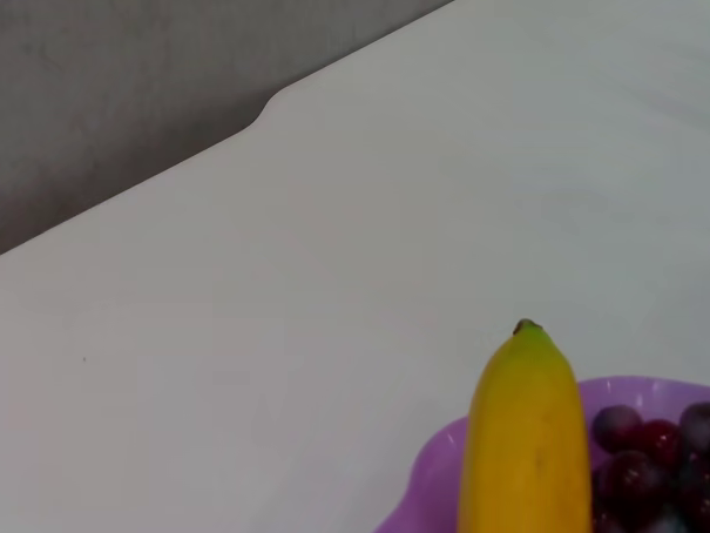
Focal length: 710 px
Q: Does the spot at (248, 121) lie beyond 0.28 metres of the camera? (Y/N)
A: Y
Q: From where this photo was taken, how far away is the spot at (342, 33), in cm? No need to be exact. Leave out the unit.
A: 57
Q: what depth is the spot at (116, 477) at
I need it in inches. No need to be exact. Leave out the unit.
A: 12
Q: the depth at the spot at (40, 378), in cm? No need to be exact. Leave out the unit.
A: 36
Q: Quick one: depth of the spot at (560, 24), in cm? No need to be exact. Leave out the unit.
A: 58
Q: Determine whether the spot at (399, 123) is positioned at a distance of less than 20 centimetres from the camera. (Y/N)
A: N
